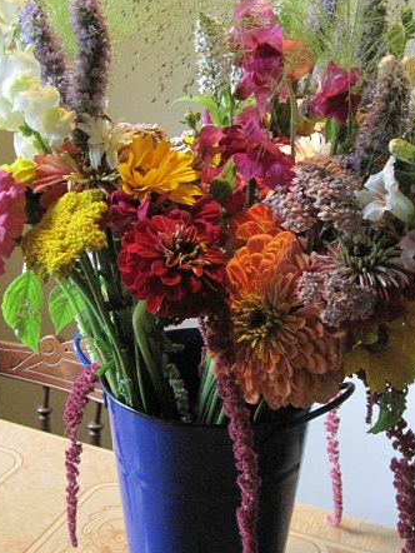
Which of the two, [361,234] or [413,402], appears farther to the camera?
[413,402]

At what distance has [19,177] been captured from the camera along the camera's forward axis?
0.62 m

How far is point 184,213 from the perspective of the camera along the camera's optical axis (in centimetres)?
58

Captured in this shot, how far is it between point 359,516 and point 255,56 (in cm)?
142

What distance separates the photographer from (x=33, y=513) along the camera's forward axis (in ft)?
3.38

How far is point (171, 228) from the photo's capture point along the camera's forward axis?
0.56m

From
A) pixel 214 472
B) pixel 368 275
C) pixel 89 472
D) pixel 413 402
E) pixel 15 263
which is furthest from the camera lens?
pixel 15 263

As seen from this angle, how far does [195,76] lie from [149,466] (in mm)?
338

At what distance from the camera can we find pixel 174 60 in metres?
0.66

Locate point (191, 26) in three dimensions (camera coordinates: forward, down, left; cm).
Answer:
(66, -21, 1)

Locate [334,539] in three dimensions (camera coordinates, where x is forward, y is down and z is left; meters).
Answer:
(1.00, 0.34, -0.16)

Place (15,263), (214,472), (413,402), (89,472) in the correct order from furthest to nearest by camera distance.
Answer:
(15,263) > (413,402) > (89,472) > (214,472)

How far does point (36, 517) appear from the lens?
1.02 m

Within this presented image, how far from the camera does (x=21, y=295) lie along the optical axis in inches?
26.4

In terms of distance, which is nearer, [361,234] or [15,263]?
[361,234]

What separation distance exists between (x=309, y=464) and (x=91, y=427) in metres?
0.61

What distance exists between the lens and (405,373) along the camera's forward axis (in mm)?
580

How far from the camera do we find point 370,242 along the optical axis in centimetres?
56

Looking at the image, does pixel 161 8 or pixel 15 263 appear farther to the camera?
pixel 15 263

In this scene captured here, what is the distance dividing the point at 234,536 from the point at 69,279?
267 mm

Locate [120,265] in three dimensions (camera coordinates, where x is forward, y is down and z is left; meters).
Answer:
(0.56, -0.01, 0.06)

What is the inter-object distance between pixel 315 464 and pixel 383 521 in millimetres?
196

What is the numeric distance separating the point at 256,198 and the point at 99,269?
148mm
